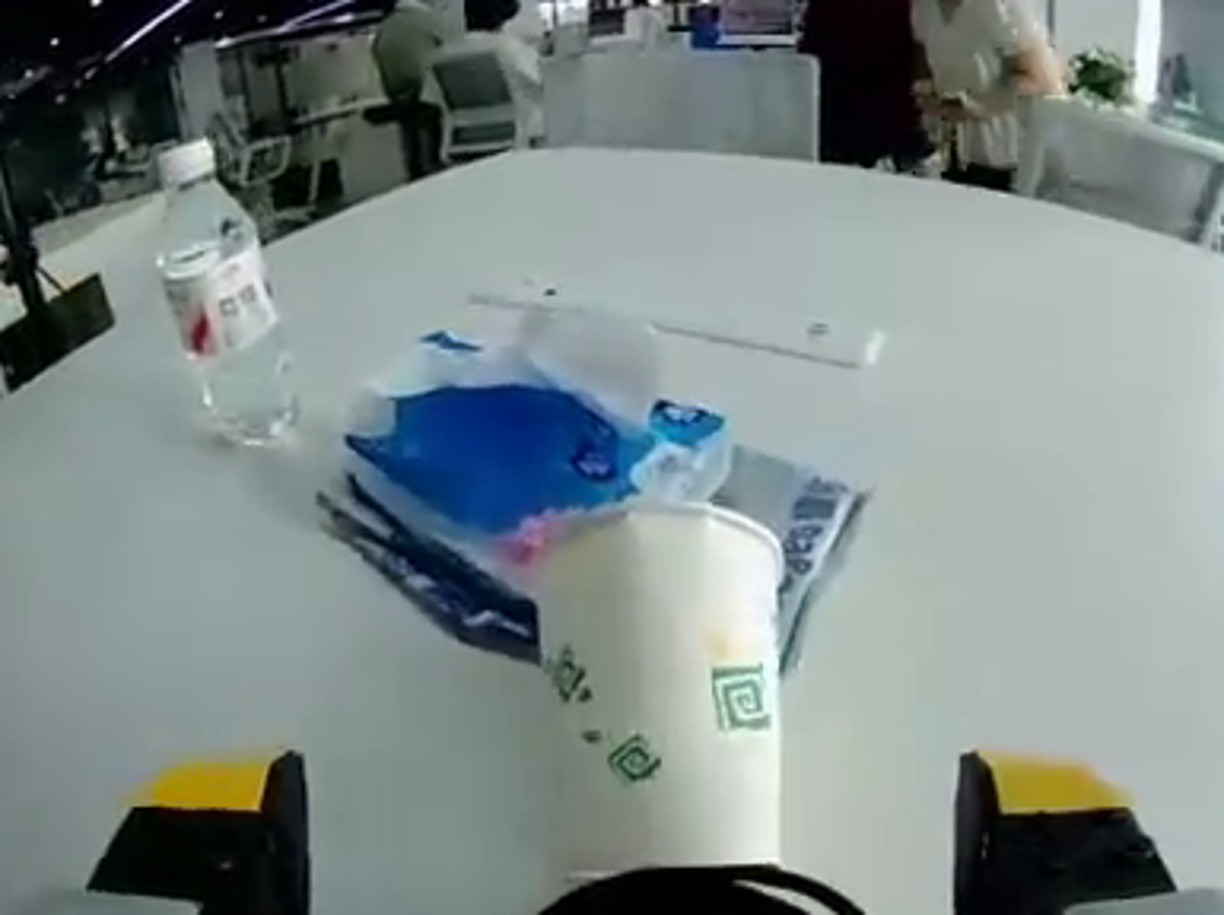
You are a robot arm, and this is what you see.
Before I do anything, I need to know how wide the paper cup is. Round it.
5 cm.
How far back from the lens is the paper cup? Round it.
15 cm.
